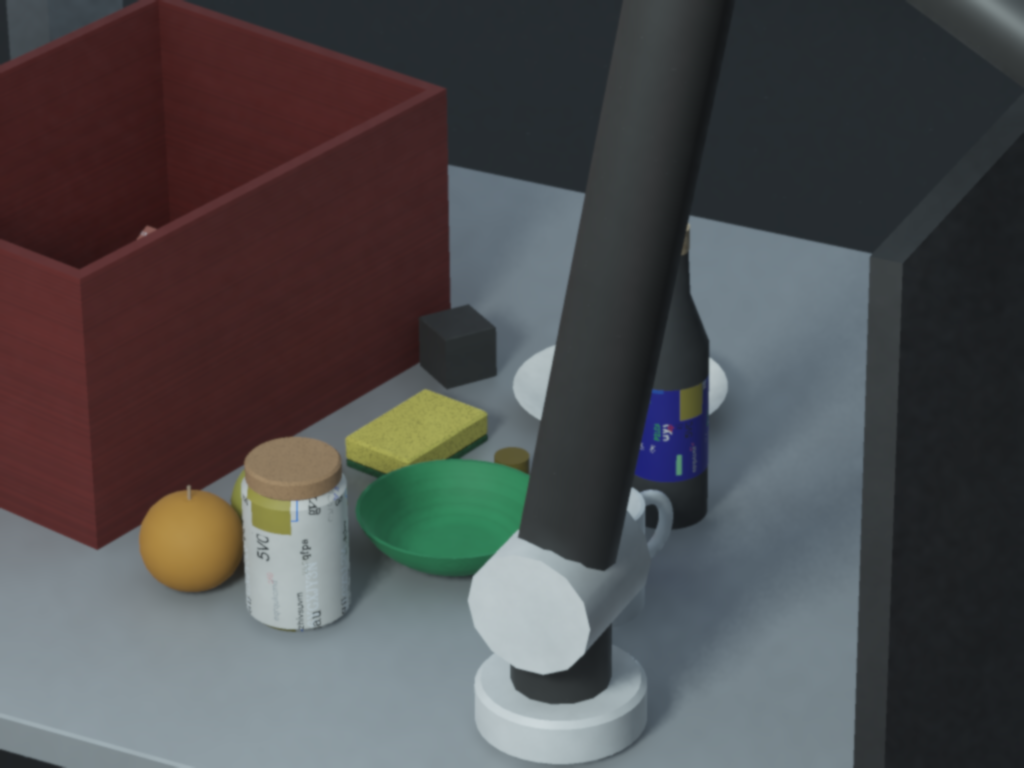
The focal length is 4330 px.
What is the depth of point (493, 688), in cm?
289.5
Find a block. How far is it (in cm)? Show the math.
Location: (457, 346)
Opposite edges: (420, 356), (495, 336)
Span in the image = sqrt((495 - 420)^2 + (356 - 336)^2) = 78 px
Actual span ≈ 6.3 cm
Distance from the camera = focal length * actual span / span in the image = 4330 * 6.3 / 78 = 349.7 cm
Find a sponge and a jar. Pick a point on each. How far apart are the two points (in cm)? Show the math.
Sponge: pixel (417, 434), depth ≈ 322.0 cm
Jar: pixel (295, 534), depth ≈ 298.2 cm
Offset across the image ≈ 10.3 cm
Depth offset = 322.0 - 298.2 = 23.8 cm
Distance = sqrt(offset across the image^2 + depth offset^2) = sqrt(10.3^2 + 23.8^2) = 25.9 cm
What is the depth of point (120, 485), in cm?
312.6
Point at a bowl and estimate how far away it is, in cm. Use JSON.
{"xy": [443, 513], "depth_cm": 315.4}
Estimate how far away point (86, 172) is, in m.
3.441
